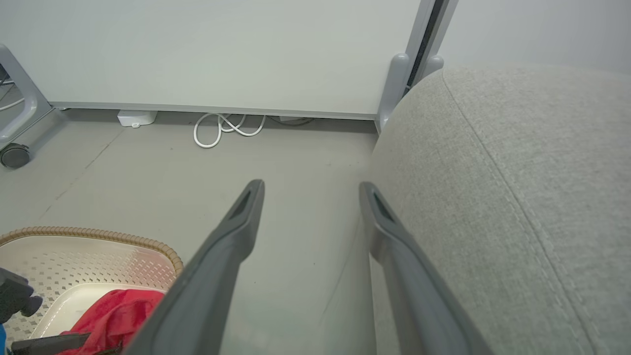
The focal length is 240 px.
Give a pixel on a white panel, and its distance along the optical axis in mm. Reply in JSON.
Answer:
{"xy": [222, 49], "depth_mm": 534}

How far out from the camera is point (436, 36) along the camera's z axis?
0.508m

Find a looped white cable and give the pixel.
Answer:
[222,129]

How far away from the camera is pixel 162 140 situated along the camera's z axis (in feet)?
2.168

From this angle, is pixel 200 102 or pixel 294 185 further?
pixel 200 102

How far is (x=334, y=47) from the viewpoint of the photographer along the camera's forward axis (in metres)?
0.529

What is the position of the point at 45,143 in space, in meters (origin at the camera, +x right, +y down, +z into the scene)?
(-0.743, -0.088, 0.631)

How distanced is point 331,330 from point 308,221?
0.205 metres

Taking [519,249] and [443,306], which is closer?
[443,306]

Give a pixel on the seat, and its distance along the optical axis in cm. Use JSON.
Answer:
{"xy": [517, 196], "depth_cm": 14.5}

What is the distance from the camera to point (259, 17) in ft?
1.595

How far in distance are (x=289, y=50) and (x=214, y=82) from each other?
20.7cm

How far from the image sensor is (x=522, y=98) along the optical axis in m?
0.199

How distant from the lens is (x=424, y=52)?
541 mm

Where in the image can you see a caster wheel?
(15,155)

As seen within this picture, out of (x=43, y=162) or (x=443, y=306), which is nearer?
(x=443, y=306)

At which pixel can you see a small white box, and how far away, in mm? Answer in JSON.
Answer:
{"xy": [135, 117], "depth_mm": 683}

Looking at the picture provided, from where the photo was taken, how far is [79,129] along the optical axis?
0.675 meters

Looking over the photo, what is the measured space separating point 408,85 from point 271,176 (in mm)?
413

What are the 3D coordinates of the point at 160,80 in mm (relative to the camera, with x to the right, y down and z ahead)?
(-380, -236, 589)

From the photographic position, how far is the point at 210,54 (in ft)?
1.780

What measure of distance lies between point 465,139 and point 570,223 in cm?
9.2
